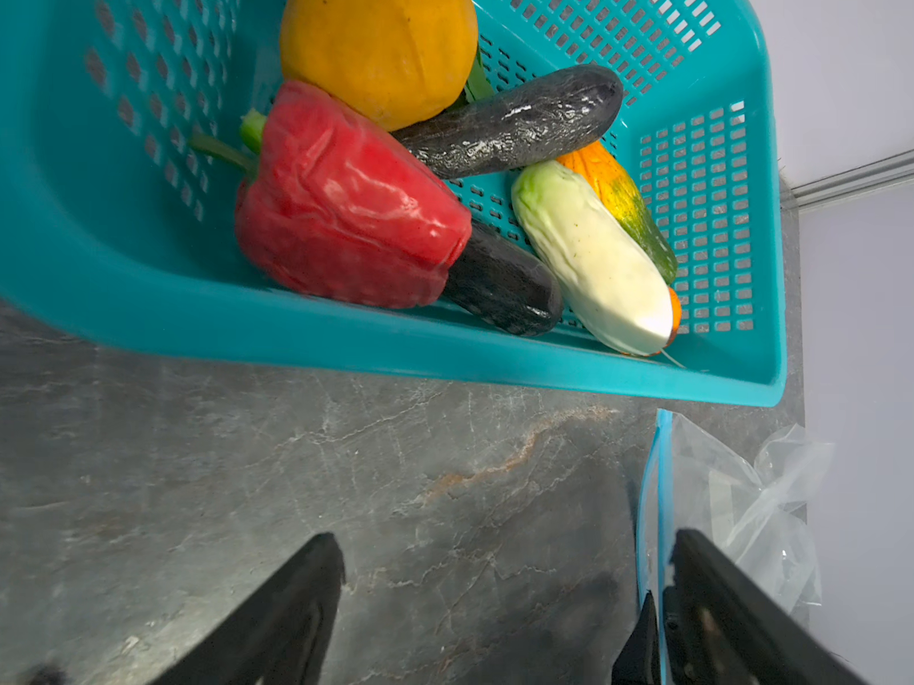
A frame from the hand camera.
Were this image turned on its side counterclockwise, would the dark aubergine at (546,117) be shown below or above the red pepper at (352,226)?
Above

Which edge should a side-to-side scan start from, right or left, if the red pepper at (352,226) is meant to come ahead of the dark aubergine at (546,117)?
Left

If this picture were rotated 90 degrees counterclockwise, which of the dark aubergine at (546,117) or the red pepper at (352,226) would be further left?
The dark aubergine

